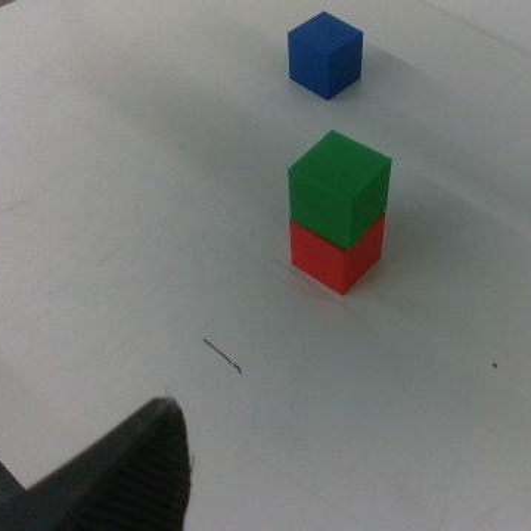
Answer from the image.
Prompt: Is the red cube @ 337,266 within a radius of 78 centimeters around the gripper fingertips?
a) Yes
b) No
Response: a) Yes

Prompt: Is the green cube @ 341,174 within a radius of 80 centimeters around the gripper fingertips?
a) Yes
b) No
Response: a) Yes

